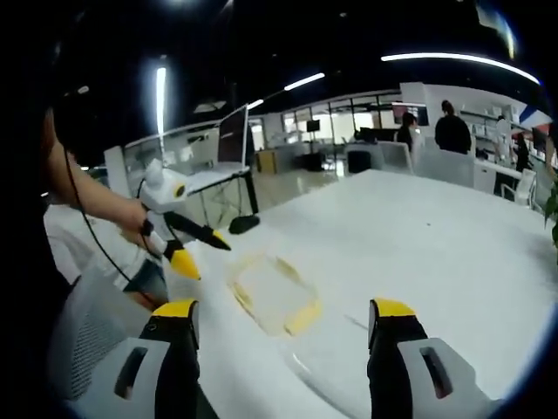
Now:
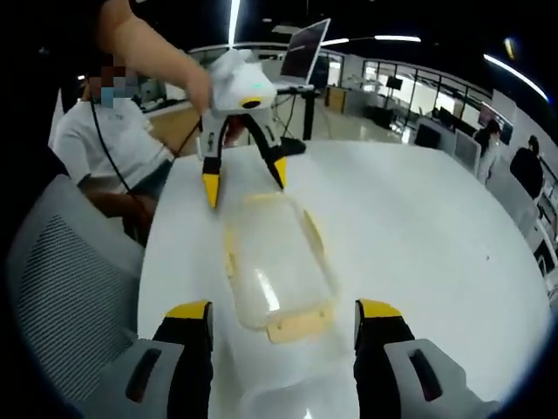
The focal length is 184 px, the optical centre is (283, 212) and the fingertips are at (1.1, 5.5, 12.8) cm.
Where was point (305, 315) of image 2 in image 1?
[303, 310]
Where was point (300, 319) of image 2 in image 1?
[301, 314]
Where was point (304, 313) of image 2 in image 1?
[303, 311]
